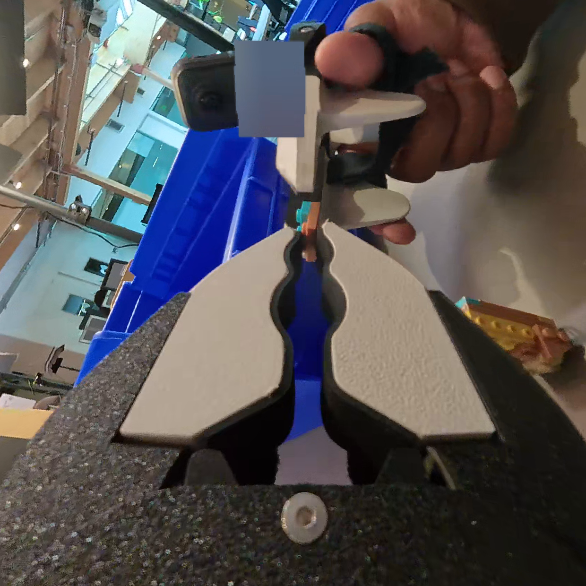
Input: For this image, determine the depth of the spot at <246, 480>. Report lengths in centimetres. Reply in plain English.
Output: About 27 cm.
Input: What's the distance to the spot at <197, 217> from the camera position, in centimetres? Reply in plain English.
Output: Its depth is about 40 cm.
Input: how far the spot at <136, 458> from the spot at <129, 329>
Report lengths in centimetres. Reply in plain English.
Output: Roughly 44 cm in a straight line.
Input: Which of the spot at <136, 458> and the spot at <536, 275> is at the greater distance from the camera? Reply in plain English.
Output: It would be the spot at <536, 275>.
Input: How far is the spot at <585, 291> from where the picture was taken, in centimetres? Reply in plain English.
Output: The camera is 17 cm from the spot at <585, 291>.
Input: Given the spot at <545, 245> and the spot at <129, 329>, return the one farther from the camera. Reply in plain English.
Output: The spot at <129, 329> sits farther back.
